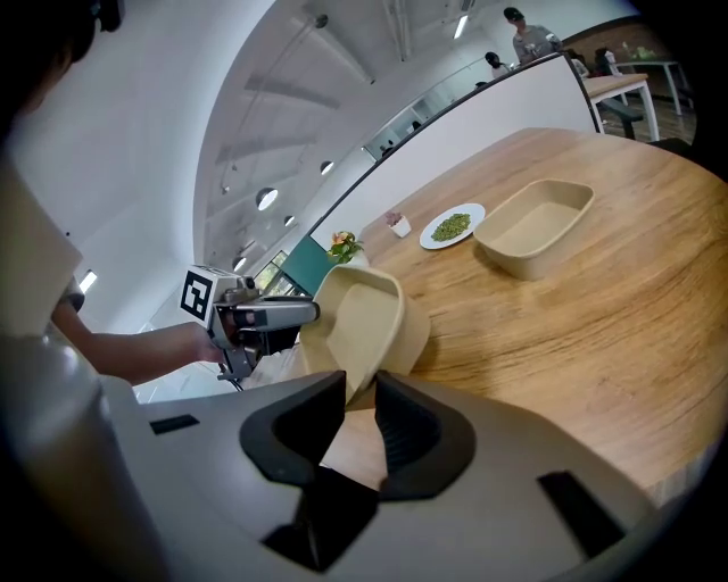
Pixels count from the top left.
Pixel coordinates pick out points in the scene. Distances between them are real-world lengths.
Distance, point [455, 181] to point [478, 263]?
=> 48.0 cm
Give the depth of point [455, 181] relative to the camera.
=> 52.6 cm
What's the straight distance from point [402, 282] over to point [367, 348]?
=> 21.6 cm
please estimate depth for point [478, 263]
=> 23.5 cm
